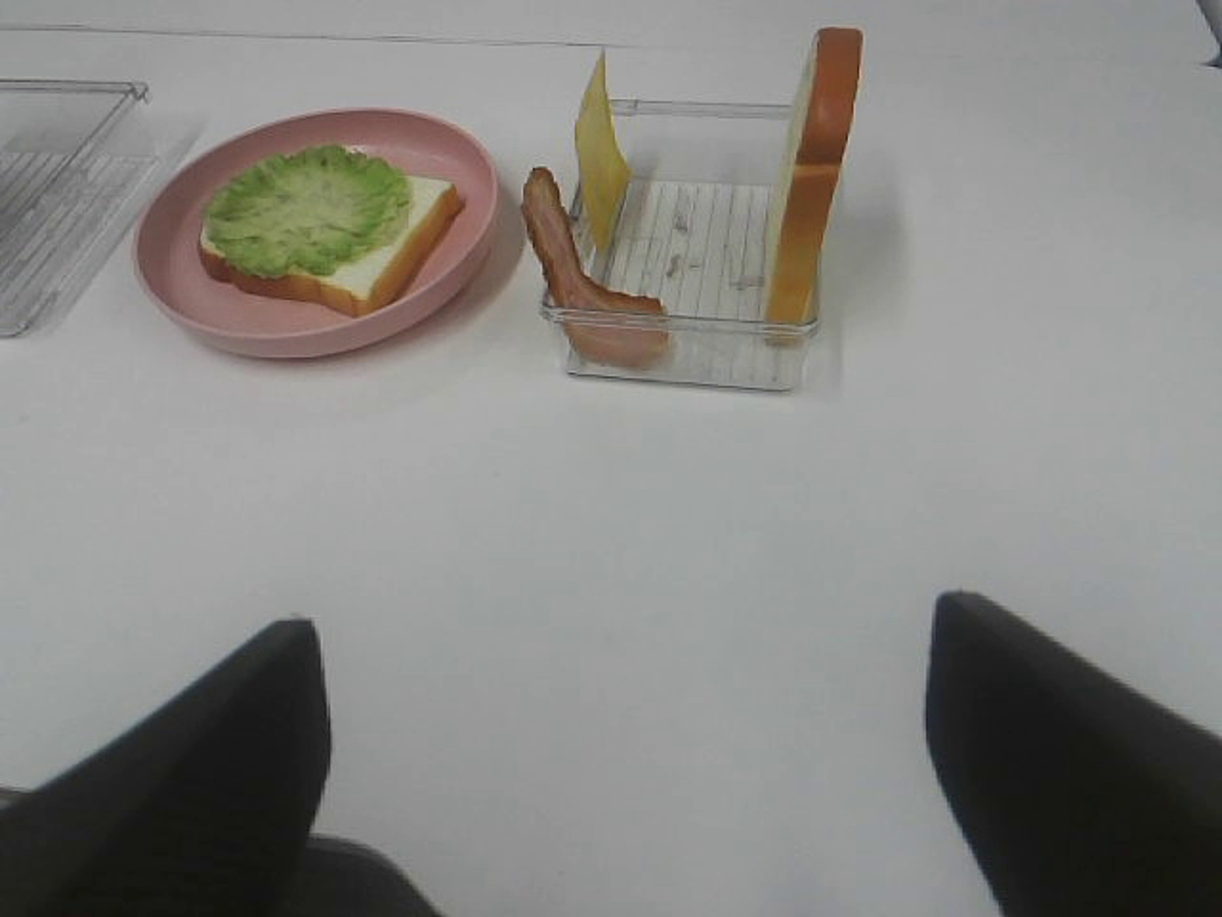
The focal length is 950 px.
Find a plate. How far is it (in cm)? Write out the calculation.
Location: (239, 323)
Endpoints: (139, 270), (496, 198)
Size in the image = √((496 - 139)² + (270 - 198)²) = 364 px
Actual size ≈ 19.8 cm
Distance from the camera = focal length × actual size / size in the image = 950 × 19.8 / 364 = 51.7 cm
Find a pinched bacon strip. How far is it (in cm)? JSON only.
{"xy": [634, 348], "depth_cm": 46.6}
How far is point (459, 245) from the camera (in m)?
0.550
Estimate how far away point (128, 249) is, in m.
0.580
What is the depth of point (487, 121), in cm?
65.0
